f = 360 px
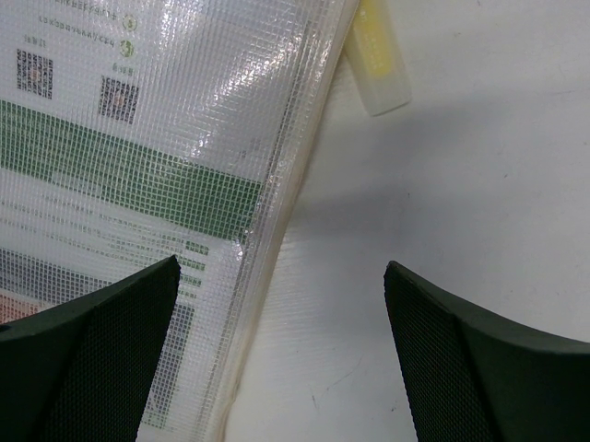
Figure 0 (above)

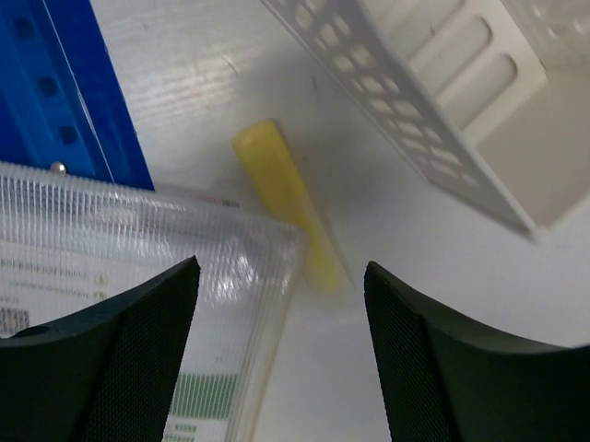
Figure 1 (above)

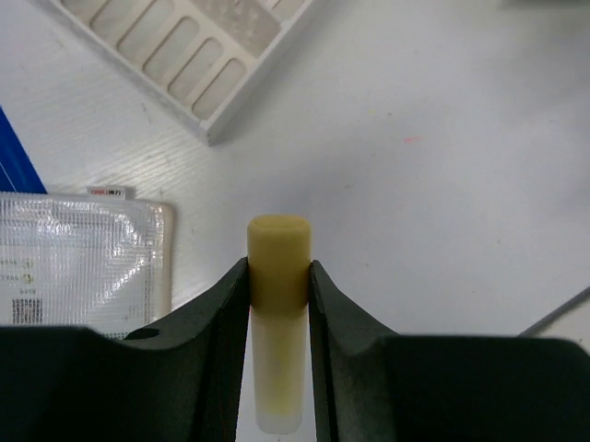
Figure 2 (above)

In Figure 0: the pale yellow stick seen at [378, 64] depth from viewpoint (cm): 17.7
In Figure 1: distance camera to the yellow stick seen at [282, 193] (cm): 18.5
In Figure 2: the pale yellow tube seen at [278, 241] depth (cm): 12.7
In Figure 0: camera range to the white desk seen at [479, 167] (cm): 19.7
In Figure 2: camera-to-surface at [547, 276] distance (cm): 39.3
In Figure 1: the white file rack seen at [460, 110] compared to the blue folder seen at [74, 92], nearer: blue folder
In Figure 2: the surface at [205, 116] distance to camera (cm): 29.7
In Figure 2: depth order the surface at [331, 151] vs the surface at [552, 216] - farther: surface at [552, 216]
